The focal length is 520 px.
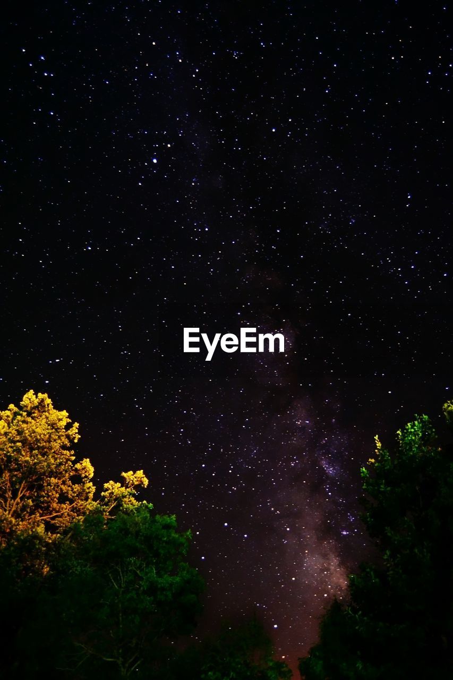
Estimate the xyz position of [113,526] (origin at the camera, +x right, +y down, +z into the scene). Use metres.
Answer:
(-3.58, 5.91, 16.58)

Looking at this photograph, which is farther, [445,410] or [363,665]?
[445,410]

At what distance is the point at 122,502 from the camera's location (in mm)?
17984

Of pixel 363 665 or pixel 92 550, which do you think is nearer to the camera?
pixel 363 665

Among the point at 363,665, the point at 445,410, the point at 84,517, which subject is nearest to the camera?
the point at 363,665

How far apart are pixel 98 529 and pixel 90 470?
234 centimetres

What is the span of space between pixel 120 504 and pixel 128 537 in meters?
1.87

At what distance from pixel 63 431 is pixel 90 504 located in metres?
2.70

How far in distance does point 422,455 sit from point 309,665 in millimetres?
6686

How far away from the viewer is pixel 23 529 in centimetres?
1656

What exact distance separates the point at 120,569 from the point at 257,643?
469cm

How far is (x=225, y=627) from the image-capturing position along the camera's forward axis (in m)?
15.8

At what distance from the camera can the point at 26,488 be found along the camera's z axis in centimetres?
1778

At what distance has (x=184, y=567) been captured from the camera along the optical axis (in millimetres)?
17156

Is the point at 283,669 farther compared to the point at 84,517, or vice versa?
the point at 84,517

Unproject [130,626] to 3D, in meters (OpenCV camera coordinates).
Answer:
(-2.85, 8.48, 15.47)

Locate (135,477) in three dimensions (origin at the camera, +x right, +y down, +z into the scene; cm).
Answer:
(-324, 489, 1859)

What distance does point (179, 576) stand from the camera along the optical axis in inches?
661

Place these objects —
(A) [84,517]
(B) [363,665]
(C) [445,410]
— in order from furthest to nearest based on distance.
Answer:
(A) [84,517]
(C) [445,410]
(B) [363,665]

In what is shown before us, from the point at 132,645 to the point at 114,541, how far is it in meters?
3.03

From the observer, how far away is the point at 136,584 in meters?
16.2

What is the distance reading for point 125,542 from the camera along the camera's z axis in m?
16.4

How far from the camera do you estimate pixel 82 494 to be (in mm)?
18219
